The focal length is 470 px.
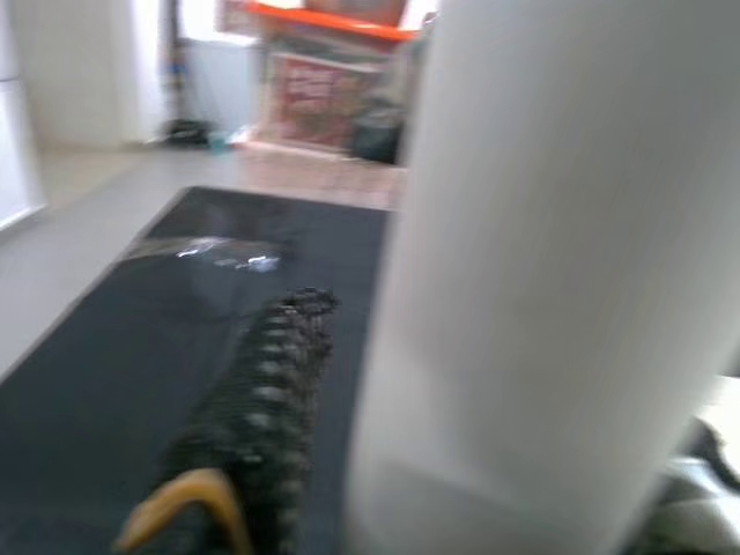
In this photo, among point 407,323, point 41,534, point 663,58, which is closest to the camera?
point 663,58

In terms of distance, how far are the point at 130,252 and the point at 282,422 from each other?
20.36 inches

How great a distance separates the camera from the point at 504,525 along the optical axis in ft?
0.183

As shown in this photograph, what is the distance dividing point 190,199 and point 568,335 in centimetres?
69.9

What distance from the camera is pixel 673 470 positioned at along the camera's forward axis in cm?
8.8

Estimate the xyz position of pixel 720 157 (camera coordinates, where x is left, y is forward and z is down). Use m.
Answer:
(-0.030, 0.041, -0.010)

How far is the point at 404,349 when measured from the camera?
0.059 meters

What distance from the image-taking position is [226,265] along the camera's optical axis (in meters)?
0.518

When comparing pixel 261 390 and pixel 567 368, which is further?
pixel 261 390

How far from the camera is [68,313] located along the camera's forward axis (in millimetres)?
409

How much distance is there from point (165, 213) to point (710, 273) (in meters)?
0.659

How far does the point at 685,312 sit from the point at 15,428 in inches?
14.85

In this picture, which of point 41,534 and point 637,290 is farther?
point 41,534

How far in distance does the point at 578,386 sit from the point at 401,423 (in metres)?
0.023

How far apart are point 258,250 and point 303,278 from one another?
3.17 inches

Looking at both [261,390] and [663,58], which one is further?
[261,390]

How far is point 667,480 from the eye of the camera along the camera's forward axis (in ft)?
0.292

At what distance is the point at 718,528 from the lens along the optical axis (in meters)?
0.085

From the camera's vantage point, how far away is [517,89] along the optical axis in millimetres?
46

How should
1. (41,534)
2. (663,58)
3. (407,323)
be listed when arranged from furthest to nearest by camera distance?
1. (41,534)
2. (407,323)
3. (663,58)

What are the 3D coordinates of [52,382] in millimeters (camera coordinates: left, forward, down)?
(237, 338, 80)

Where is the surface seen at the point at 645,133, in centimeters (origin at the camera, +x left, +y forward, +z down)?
(-2.2, 3.8, -1.1)

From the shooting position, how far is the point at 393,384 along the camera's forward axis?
0.062 m
